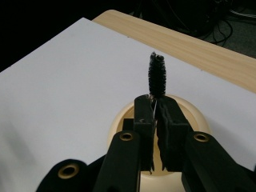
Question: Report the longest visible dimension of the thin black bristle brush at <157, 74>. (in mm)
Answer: I'd say 27 millimetres.

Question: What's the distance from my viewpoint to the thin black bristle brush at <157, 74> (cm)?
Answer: 10.0 centimetres, roughly.

